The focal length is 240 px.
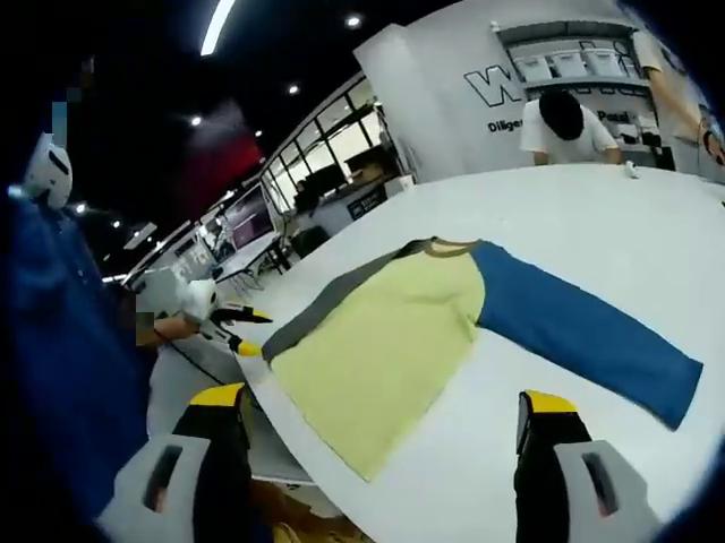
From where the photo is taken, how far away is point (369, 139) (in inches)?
142.81

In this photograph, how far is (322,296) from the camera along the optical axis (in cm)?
57.1

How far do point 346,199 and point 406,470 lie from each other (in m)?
2.52

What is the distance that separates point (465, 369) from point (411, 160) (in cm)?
280.7

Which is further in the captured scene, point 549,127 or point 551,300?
point 549,127

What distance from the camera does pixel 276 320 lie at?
574 mm

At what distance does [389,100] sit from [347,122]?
1652mm

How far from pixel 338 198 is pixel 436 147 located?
1.31 metres

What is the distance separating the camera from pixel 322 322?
18.38 inches

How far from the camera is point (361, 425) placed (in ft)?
0.78

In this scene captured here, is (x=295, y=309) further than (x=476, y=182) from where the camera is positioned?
No

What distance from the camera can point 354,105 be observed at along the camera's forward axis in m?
3.31

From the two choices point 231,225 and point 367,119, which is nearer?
point 231,225

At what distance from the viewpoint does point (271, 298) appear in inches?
29.21

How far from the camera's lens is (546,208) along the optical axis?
0.46 meters

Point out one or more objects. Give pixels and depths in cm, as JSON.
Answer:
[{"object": "shirt", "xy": [391, 341], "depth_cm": 34.2}]

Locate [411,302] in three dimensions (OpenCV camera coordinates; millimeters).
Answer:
(62, 37, 397)

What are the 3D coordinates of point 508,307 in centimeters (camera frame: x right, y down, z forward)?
(17.9, 3.6, 28.4)
